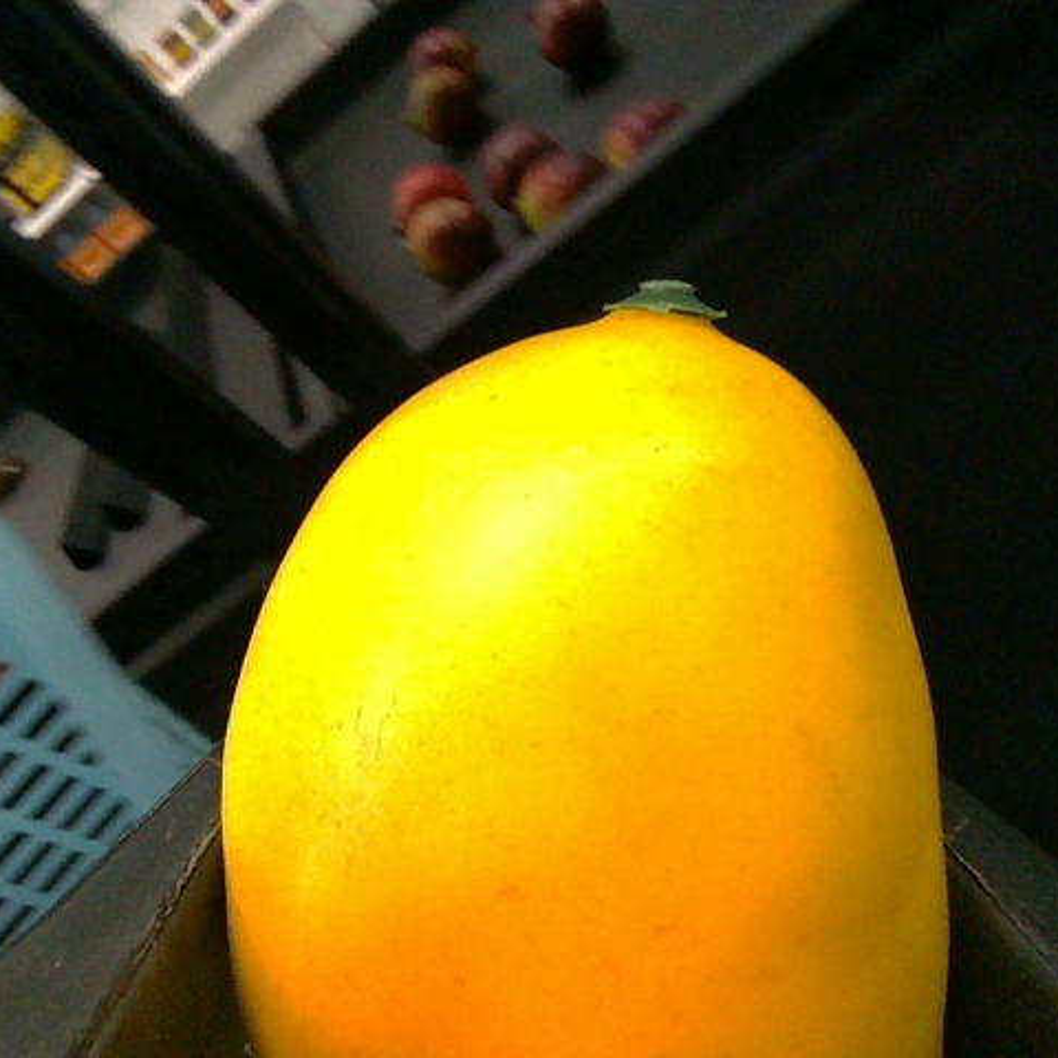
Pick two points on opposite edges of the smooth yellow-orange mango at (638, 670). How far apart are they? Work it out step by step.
Real size ≈ 5.7 cm
Edges: (241, 670), (924, 670)
Size in the image = 924 - 241 = 683 px
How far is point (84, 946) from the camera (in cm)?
6.2
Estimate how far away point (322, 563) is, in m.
0.07
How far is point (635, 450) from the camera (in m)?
0.07
